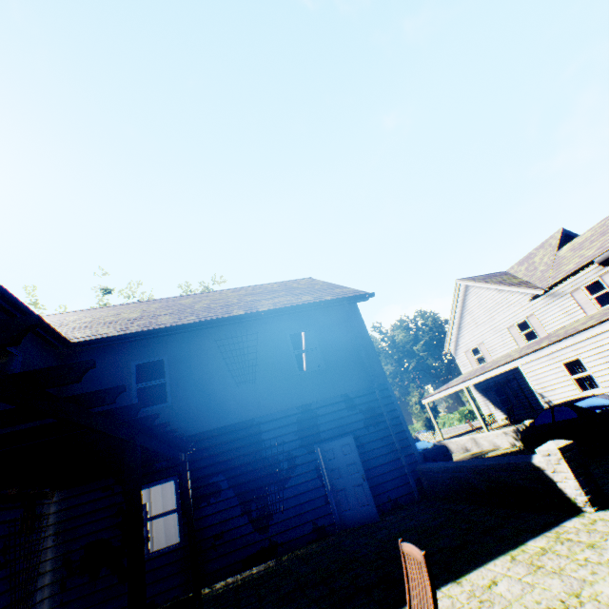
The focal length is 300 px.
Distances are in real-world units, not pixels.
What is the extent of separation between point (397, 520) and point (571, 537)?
14.1 ft

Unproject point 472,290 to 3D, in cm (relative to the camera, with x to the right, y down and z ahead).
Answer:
(1369, -112, 2481)

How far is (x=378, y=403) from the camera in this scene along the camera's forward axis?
1031cm

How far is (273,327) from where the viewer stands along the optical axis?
11.0 m

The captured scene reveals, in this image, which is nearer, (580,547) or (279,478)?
(580,547)

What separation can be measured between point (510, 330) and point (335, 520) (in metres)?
20.1

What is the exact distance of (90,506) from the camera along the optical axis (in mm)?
7652

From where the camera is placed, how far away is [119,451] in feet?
18.2

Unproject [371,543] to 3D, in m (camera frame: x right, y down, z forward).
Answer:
(1.46, 5.22, 6.64)

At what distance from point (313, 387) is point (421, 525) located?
4.62m

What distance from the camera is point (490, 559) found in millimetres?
4418

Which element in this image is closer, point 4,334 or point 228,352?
point 4,334

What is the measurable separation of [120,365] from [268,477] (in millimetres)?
5607

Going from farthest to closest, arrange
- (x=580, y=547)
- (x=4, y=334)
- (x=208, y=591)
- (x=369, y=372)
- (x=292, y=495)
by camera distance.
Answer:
(x=369, y=372)
(x=292, y=495)
(x=208, y=591)
(x=580, y=547)
(x=4, y=334)

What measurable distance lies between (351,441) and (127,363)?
725cm

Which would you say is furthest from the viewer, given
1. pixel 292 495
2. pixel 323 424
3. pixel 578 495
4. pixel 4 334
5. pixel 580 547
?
pixel 323 424

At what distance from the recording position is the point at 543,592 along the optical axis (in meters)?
3.39

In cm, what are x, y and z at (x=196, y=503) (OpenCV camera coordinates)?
(-286, 528, 807)

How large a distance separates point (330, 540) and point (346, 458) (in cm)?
200

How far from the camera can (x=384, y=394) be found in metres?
10.5

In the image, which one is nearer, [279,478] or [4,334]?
[4,334]

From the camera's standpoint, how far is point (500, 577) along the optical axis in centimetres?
392

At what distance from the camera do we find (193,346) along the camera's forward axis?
10102 mm
